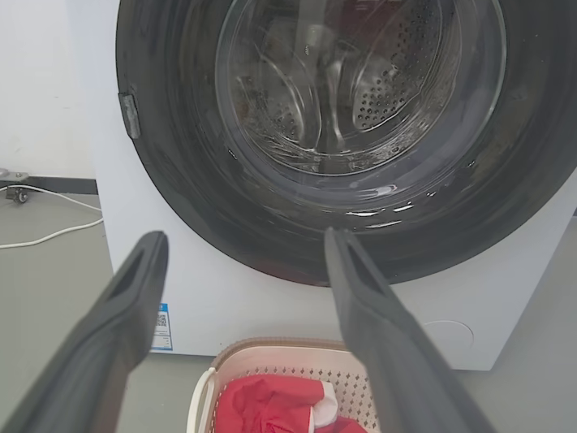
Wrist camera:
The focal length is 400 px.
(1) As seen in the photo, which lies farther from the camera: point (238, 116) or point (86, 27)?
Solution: point (238, 116)
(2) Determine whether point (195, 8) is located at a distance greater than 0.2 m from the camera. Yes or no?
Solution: Yes.
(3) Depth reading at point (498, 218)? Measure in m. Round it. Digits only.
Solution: 0.47
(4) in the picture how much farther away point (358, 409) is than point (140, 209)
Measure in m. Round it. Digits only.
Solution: 0.08
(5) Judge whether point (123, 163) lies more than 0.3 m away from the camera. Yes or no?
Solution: Yes.
